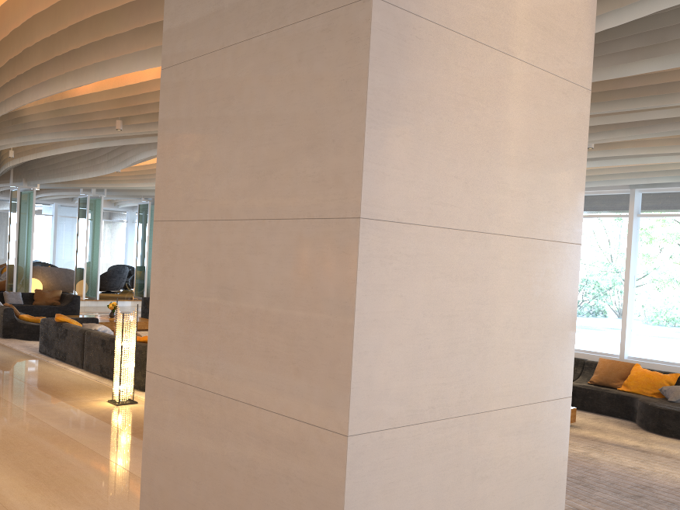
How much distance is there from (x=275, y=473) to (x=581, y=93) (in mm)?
1865

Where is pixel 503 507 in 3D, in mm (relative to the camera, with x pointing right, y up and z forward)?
(600, -926, 2481)

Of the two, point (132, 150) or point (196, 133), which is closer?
point (196, 133)

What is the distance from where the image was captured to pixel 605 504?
514 centimetres

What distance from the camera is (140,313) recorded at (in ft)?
65.2

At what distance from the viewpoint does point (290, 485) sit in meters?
2.13

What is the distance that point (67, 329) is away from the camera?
34.0 feet

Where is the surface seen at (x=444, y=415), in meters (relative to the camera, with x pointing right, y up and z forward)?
(0.34, -0.53, 2.24)

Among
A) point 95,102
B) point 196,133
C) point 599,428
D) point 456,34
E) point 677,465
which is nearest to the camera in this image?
point 456,34

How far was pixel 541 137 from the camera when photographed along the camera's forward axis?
2.56m

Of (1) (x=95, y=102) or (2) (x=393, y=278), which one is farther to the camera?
(1) (x=95, y=102)

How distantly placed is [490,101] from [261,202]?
2.78 feet

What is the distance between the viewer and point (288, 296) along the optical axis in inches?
86.0

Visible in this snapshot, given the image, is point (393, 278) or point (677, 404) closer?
point (393, 278)

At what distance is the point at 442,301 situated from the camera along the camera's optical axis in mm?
2212

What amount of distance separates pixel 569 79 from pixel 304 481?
5.91ft

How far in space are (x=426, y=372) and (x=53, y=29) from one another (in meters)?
5.91

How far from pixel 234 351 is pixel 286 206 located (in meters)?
0.56

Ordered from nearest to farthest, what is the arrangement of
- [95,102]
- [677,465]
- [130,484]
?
1. [130,484]
2. [677,465]
3. [95,102]

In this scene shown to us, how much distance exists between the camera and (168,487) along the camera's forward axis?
106 inches

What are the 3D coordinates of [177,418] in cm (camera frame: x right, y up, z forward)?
(-63, -63, 267)

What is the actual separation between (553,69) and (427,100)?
2.46 ft

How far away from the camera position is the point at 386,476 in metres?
2.06
